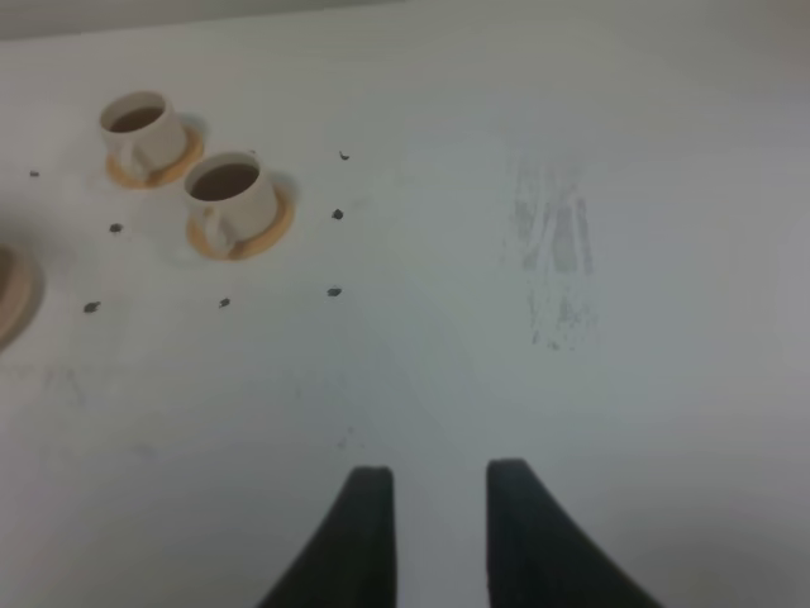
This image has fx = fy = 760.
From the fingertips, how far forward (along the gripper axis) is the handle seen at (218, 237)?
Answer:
The handle seen at (218, 237): 14.9 in.
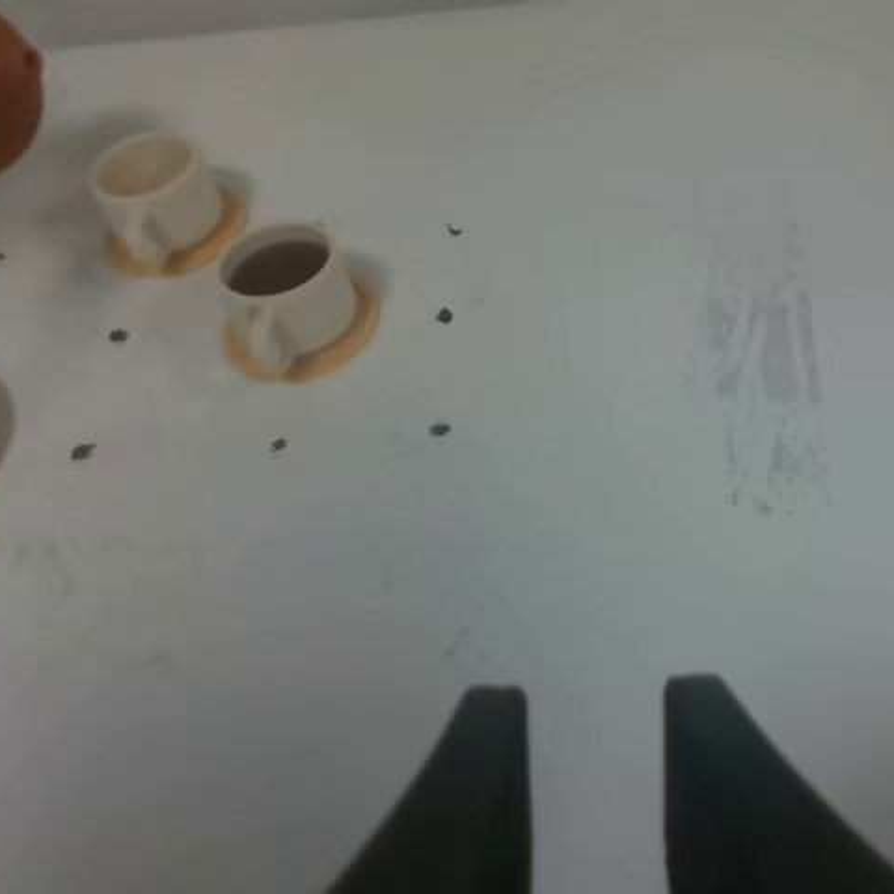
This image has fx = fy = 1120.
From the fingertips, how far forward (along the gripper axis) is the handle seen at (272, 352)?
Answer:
The handle seen at (272, 352): 14.9 in.
